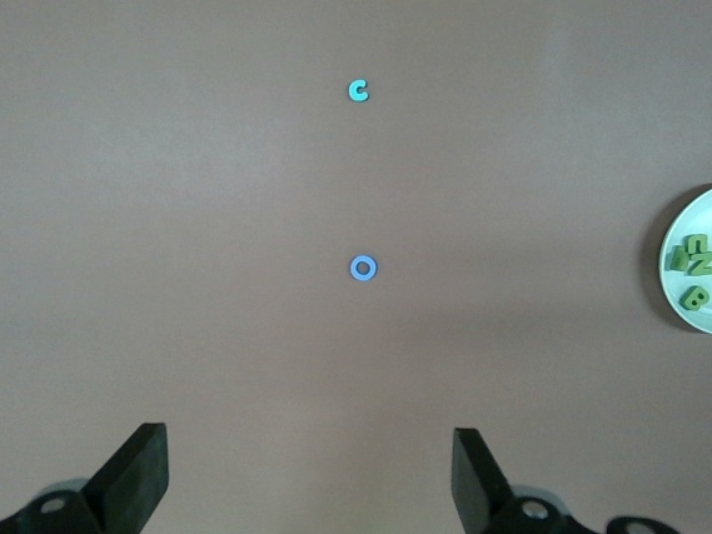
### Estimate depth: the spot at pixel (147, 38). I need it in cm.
I'd estimate 58.6 centimeters.

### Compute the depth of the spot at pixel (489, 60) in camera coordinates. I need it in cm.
Its depth is about 59.6 centimeters.

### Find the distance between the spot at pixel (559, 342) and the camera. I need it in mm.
It's roughly 651 millimeters from the lens.

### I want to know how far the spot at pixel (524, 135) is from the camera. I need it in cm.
The camera is 61.0 centimeters from the spot at pixel (524, 135).

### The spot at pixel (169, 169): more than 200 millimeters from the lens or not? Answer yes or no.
yes

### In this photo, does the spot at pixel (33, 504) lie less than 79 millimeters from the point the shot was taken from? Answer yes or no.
no

